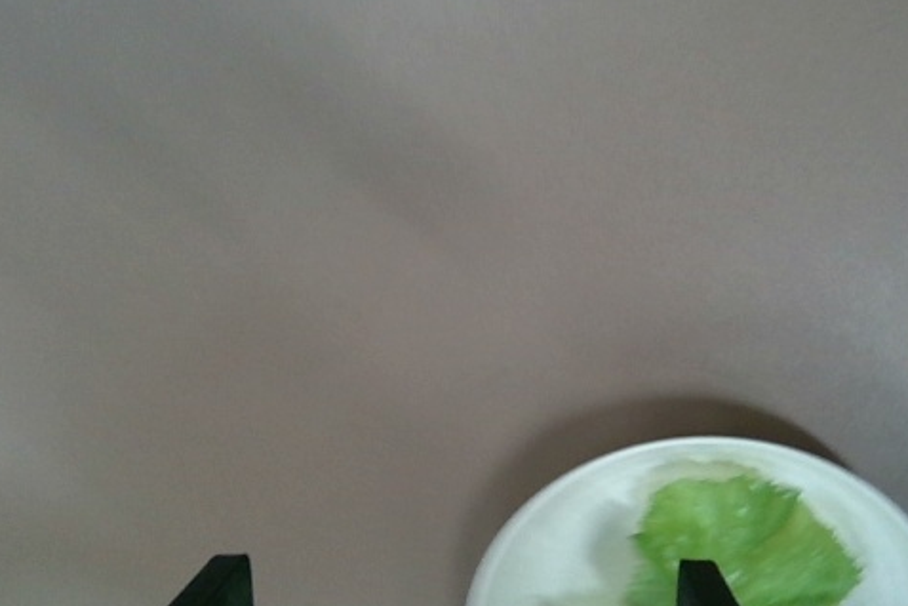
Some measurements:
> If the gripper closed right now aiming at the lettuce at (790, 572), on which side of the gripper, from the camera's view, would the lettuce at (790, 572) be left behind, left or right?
Right
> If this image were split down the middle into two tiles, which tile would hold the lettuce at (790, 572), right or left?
Right
